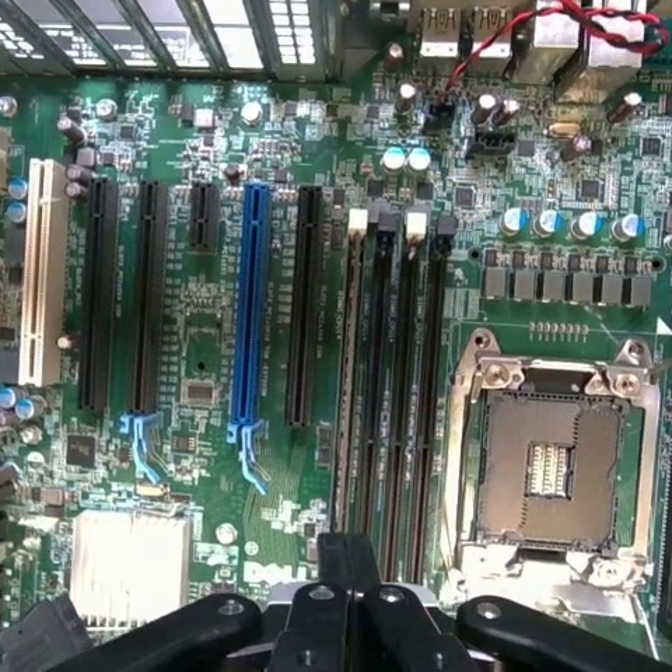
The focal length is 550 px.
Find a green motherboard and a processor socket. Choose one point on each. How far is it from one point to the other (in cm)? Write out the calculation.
Green motherboard: pixel (203, 350), depth ≈ 21.9 cm
Processor socket: pixel (549, 469), depth ≈ 20.8 cm
Difference in the image plane ≈ 14.0 cm
Depth difference = 21.9 − 20.8 = 1.1 cm
Distance = √(difference in the image plane² + depth difference²) = √(14.0² + 1.1²) = 14.0 cm
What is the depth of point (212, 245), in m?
0.211
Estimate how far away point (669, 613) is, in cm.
20.3
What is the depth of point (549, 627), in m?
0.087
